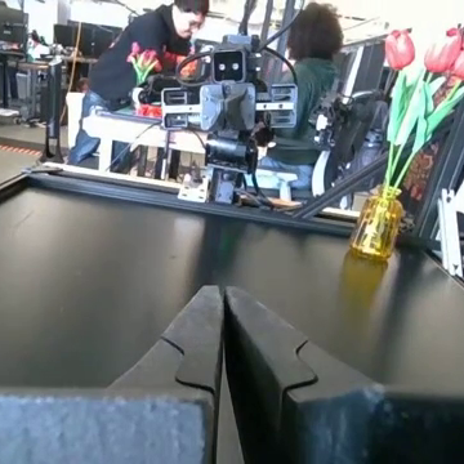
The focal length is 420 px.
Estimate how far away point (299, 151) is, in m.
1.940
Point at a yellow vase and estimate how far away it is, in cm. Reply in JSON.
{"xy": [374, 233], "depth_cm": 64.3}
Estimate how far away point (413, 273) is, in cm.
61.7
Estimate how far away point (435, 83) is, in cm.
50.5
